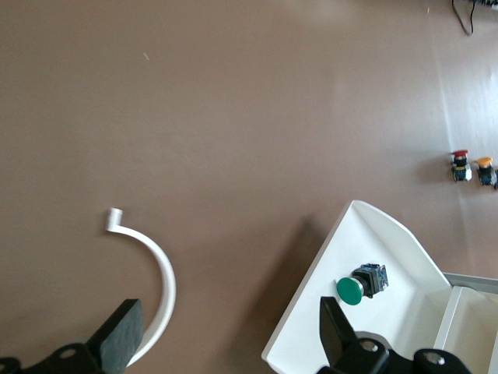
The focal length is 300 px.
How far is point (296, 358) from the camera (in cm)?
36.9
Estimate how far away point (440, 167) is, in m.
0.76
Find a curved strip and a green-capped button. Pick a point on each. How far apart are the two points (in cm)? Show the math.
Curved strip: at (158, 325), depth ~ 35.1 cm
Green-capped button: at (350, 288), depth ~ 40.4 cm
Difference across the image ~ 24.4 cm
Depth difference = 40.4 - 35.1 = 5.3 cm
Distance = sqrt(difference across the image**2 + depth difference**2) = sqrt(24.4**2 + 5.3**2) = 25.0 cm
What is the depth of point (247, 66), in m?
0.46
